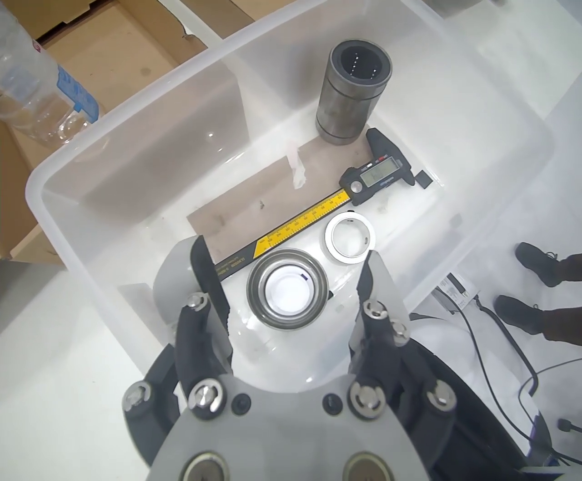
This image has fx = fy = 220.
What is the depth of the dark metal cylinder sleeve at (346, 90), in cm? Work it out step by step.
Real size ~ 4.8 cm
Opposite edges: (323, 79), (375, 104)
Size in pixels = sqrt((375 - 323)**2 + (104 - 79)**2) = 58 px
Depth = focal length * real size / size in pixels = 220 * 4.8 / 58 = 18.2 cm
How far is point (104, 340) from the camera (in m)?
0.19
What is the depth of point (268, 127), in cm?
21.9
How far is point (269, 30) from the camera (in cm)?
13.5
